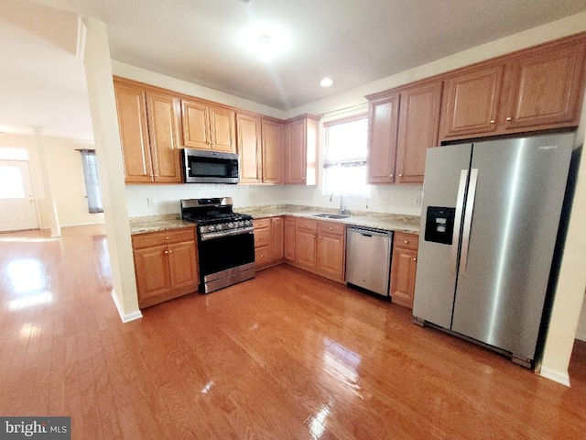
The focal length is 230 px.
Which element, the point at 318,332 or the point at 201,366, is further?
the point at 318,332

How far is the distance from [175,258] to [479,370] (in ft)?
10.1

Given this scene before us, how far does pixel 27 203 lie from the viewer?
22.1 feet

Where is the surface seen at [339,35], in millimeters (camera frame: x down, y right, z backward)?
(-1731, 434, -2154)

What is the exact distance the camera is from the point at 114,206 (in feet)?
7.05

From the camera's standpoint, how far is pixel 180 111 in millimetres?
2877

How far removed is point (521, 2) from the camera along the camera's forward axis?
1.77 metres

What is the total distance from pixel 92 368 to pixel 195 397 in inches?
36.4

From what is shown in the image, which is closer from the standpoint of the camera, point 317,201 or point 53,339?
point 53,339

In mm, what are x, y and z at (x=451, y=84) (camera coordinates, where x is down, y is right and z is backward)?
(-1349, 1586, -2293)

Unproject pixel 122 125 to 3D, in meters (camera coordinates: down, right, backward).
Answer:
(-1.02, -1.84, -2.47)

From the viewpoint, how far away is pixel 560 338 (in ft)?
5.34

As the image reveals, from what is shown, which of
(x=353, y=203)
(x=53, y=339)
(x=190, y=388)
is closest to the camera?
(x=190, y=388)

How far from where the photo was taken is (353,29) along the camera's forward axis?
208 centimetres

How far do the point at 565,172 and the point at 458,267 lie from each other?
95cm

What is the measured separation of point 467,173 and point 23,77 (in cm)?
526

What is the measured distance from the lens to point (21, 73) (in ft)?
9.45

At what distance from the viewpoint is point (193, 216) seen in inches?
124

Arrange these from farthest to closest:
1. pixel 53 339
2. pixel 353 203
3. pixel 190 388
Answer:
pixel 353 203
pixel 53 339
pixel 190 388

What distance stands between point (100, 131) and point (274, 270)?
9.03 ft

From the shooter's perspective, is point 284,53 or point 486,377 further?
point 284,53

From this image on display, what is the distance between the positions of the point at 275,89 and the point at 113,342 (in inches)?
141

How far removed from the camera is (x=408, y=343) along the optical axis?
6.74ft
